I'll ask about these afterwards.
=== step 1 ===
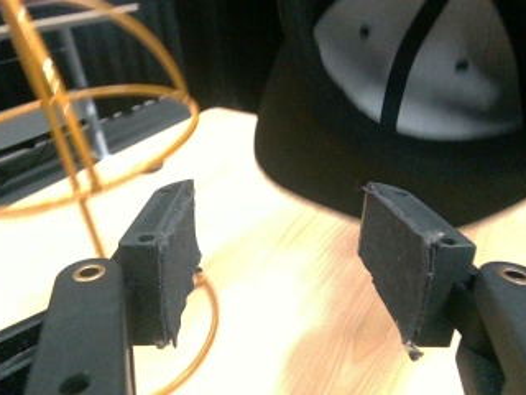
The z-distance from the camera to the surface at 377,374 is 265 millimetres.
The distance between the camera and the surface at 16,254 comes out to 390 millimetres.
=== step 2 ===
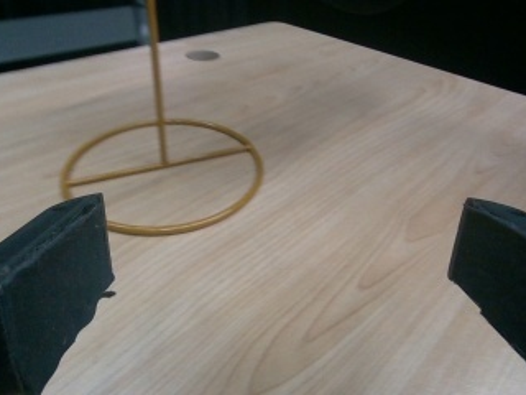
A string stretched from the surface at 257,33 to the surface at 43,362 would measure 654 millimetres.
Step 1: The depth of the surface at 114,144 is 2094 millimetres.
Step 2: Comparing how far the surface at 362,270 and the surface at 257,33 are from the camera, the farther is the surface at 257,33.
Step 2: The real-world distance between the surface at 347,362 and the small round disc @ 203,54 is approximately 473 millimetres.
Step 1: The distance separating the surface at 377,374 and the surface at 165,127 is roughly 2204 millimetres.
